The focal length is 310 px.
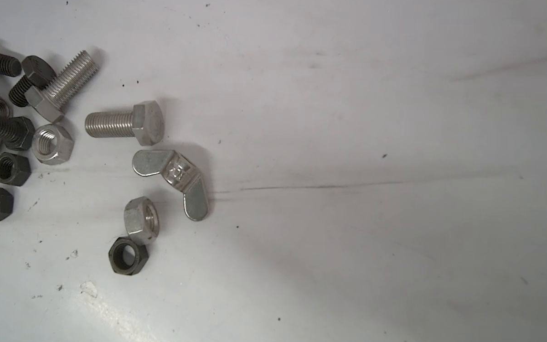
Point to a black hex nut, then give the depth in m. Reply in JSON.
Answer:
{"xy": [129, 256], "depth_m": 0.178}

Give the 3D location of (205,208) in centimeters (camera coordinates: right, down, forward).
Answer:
(-4.1, 2.1, 17.7)

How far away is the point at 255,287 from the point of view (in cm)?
17.5

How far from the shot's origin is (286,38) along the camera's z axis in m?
0.199

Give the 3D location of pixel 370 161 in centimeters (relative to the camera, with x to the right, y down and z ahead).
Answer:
(5.0, -0.4, 18.6)

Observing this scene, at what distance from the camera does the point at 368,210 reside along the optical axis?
18.2 cm

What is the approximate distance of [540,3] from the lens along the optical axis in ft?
0.653

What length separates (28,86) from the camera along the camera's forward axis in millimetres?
182

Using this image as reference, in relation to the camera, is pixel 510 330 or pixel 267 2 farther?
pixel 267 2

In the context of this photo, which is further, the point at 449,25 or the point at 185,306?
the point at 449,25

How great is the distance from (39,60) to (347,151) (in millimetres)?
207

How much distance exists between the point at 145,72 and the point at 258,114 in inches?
3.21

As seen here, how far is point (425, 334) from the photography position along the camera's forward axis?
0.172 metres

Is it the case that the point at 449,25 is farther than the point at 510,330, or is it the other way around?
the point at 449,25

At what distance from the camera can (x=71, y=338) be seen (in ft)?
0.554

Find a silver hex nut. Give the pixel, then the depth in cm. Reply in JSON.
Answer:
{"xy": [141, 218], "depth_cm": 15.9}

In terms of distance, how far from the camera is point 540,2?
0.199 metres

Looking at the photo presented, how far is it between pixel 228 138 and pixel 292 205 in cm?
5.3

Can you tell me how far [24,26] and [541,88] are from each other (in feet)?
1.069
